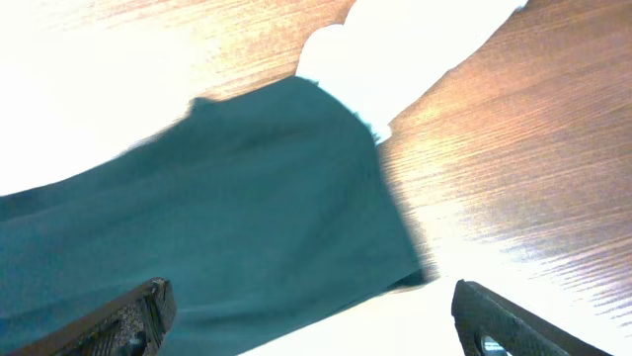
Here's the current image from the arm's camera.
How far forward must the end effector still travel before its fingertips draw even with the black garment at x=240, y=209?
About 21.9 cm.
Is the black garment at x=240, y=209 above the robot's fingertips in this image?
Yes.
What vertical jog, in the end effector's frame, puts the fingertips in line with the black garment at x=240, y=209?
The gripper should go 9.9 cm down.
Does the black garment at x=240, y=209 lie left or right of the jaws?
I'd say left.
